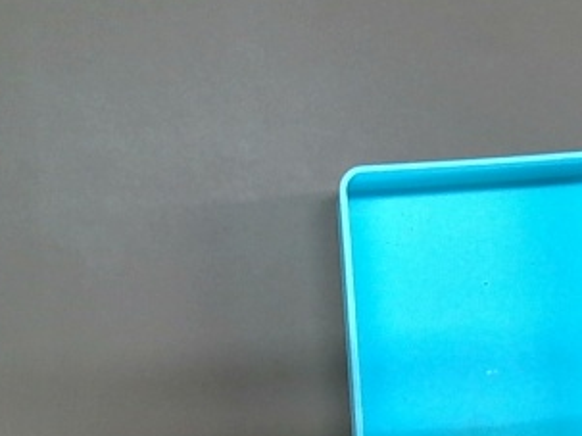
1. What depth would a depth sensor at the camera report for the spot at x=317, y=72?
About 0.577 m
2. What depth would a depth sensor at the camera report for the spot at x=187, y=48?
About 0.572 m
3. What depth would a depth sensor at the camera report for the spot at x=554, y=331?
About 0.577 m
